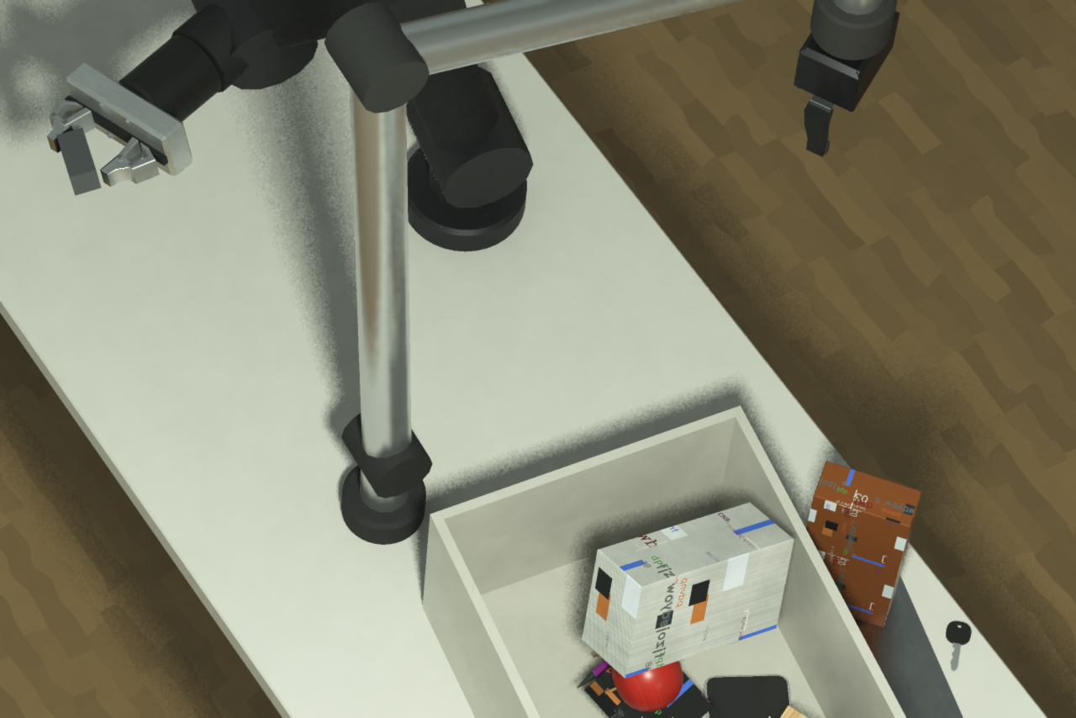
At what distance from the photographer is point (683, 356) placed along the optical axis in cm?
422.3

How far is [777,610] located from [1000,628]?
103.7cm

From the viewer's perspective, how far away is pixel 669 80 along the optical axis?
5.265 metres

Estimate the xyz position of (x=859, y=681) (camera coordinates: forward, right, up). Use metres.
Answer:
(3.902, 0.279, -0.280)

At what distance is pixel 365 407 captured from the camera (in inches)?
154.70

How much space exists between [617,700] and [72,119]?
0.709 meters

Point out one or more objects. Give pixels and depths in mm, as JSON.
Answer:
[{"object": "box", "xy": [687, 589], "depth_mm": 3822}]

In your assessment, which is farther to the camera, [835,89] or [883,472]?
[883,472]

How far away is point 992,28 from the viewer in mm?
5333

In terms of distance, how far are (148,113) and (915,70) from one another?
5.052 ft

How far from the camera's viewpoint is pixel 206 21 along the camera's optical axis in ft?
13.227

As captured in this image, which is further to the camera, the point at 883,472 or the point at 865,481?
the point at 883,472

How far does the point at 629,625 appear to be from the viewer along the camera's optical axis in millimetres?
3810

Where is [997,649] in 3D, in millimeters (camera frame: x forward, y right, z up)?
(4891, 500, -316)

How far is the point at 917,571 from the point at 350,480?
0.526m

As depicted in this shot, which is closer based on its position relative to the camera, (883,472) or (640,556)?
(640,556)

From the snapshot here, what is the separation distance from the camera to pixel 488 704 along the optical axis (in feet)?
12.938

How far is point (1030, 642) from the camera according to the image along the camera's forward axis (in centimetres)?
489.8
